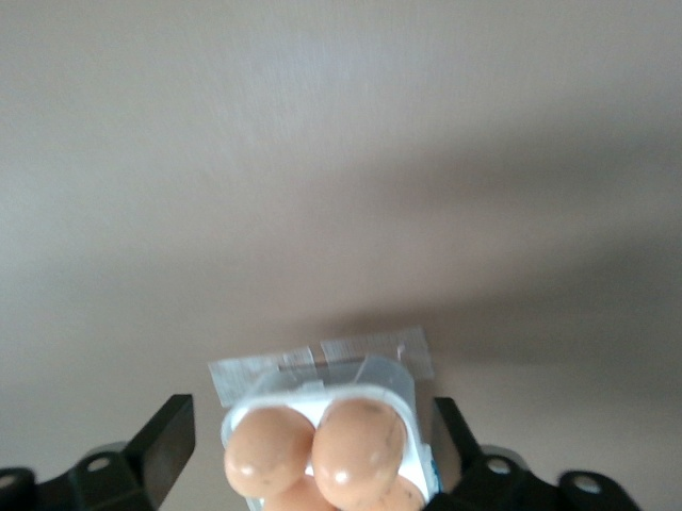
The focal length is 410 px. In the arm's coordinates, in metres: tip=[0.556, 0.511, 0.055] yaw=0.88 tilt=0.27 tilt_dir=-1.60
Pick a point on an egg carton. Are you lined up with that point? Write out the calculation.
Egg carton: at (304, 389)
Where the gripper would land: (347, 335)
Gap right in the picture ≈ -0.017 m
Gap up in the picture ≈ -0.018 m
Picture right, in the arm's axes = (cos(yaw), sin(yaw)) = (cos(0.88), sin(0.88)) = (0.637, 0.771)
Picture up, in the arm's axes = (-sin(yaw), cos(yaw)) = (-0.771, 0.637)
Move = gap right × picture right + gap up × picture up = -0.017 × (0.637, 0.771) + (-0.018) × (-0.771, 0.637) = (0.003, -0.025) m
Target = tip + move = (0.556, 0.511) + (0.003, -0.025) = (0.559, 0.486) m
Length of the move = √(0.003² + (-0.025)²) = 0.025 m
Lined up (within 0.02 m)? 0.025 ≥ 0.02, so no
